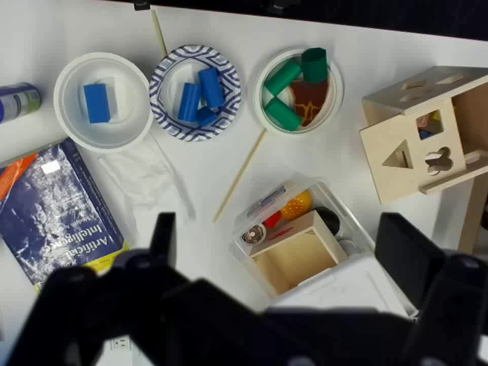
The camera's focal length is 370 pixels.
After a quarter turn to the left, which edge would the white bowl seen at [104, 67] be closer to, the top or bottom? bottom
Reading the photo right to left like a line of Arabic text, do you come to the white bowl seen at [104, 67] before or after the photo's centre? after
